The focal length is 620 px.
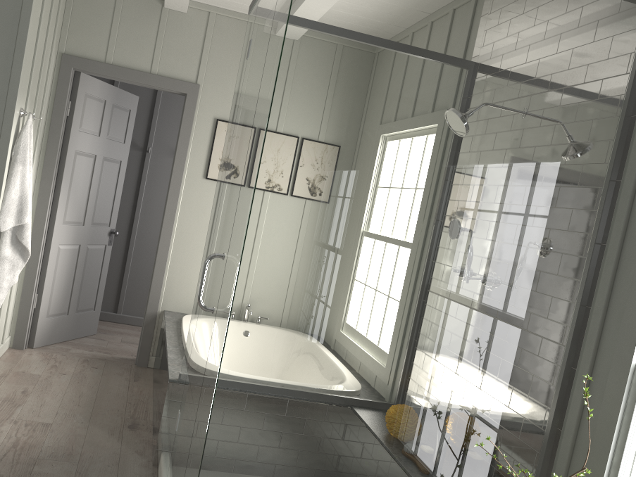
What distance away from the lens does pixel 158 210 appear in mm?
5890

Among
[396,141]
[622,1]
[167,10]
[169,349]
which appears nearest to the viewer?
[396,141]

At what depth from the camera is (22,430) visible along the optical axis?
124 inches

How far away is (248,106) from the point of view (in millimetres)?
2389

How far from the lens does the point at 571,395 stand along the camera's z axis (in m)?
2.20

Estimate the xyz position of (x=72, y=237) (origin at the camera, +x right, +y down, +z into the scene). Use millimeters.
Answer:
(-1913, -9, 4713)

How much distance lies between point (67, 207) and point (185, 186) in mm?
912

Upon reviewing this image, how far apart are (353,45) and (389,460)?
1.35 metres

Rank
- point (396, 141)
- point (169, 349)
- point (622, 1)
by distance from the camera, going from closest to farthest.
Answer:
point (396, 141)
point (622, 1)
point (169, 349)

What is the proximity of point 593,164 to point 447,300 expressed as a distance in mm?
675

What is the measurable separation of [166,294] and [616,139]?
3.39m

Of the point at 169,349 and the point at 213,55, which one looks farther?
the point at 213,55

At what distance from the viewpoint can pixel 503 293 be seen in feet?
7.06

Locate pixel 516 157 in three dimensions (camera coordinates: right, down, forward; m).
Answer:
(0.65, -0.26, 2.12)

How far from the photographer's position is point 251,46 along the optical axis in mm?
2690

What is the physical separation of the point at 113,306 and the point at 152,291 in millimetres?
1439

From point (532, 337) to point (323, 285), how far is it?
0.76 meters

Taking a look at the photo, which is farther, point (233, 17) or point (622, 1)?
point (233, 17)

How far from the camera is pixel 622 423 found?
6.49 ft

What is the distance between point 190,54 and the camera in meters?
4.58

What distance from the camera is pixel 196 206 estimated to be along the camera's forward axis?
469 centimetres

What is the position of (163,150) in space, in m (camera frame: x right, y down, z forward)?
(-1.48, -0.85, 5.85)
